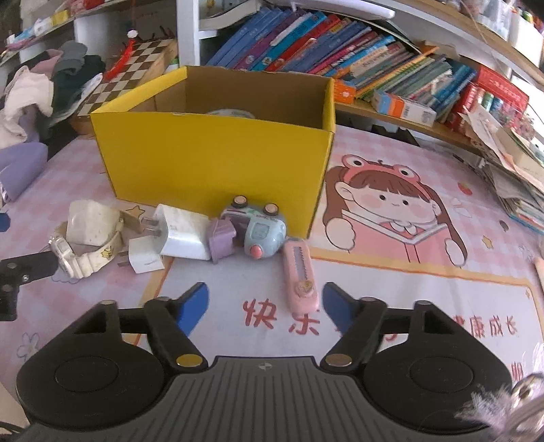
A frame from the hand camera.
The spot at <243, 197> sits 23.0 centimetres from the camera.
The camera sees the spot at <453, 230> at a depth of 28.3 centimetres.
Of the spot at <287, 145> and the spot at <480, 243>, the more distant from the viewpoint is the spot at <480, 243>.
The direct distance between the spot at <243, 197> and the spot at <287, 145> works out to 6.7 centimetres.
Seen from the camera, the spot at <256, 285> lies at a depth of 21.8 centimetres.
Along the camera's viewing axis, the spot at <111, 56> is 58.6 centimetres out.
